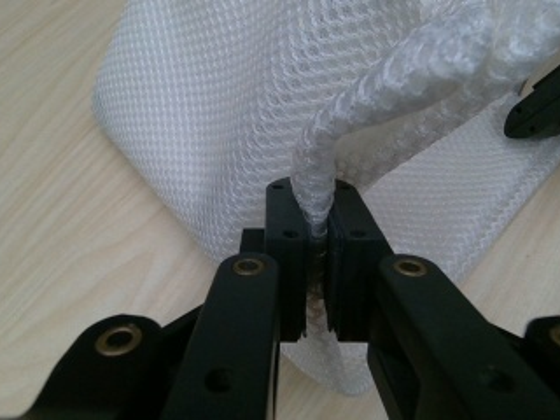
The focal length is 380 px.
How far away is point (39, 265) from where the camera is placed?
0.186 meters

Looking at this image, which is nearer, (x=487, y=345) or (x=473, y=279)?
(x=487, y=345)

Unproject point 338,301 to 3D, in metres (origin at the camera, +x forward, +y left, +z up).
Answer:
(0.084, -0.013, -0.020)

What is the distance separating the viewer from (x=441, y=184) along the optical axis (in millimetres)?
177

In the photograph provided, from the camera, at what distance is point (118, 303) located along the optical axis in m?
0.175

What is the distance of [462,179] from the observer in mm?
179

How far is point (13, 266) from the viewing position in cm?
18.7

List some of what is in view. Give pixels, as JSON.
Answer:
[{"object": "cloth", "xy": [244, 97]}]

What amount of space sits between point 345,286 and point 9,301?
17.5 cm

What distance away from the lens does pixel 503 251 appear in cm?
17.1

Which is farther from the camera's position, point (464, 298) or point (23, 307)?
point (23, 307)

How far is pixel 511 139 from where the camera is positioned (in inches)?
7.27

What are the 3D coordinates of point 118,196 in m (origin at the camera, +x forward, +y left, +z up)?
(0.197, 0.084, 0.007)

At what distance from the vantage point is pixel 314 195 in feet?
0.308

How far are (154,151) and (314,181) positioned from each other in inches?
4.15

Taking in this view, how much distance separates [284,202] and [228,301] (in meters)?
0.039

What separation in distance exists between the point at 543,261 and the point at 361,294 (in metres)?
0.131

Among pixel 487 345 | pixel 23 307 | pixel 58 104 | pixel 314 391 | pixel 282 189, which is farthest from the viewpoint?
pixel 58 104
